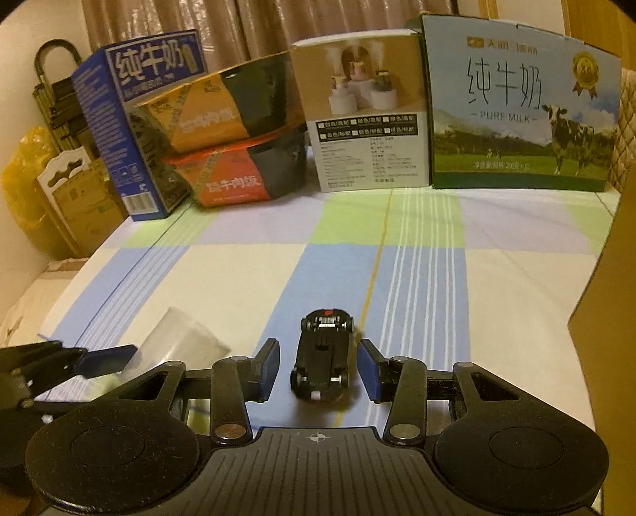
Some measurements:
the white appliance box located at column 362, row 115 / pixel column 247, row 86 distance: 12.3cm
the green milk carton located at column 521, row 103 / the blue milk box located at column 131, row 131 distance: 47.1cm
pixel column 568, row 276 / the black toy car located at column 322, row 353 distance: 21.5cm
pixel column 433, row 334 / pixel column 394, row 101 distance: 23.0cm
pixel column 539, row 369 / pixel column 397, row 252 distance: 15.1cm
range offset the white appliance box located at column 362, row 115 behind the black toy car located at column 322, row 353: 10.8cm
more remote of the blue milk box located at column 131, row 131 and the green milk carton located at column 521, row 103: the blue milk box
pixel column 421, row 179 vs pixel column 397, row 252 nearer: pixel column 397, row 252
